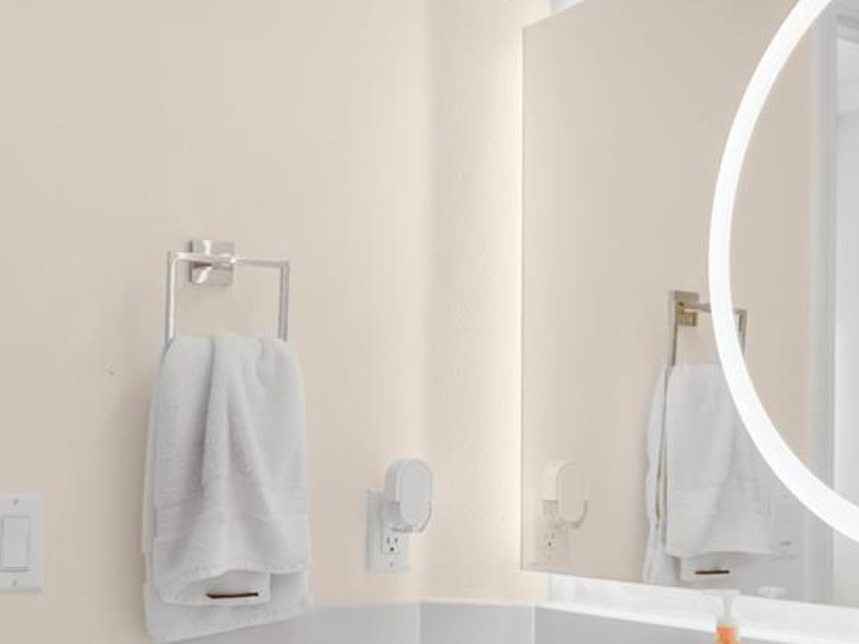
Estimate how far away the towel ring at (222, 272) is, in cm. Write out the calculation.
Endpoints: (164, 290), (291, 290)
True size ≈ 16.1 cm
Size in pixels = 291 − 164 = 127 px
Focal length ≈ 1240 px
Distance = focal length × true size ÷ size in pixels = 1240 × 16.1 ÷ 127 = 157.2 cm
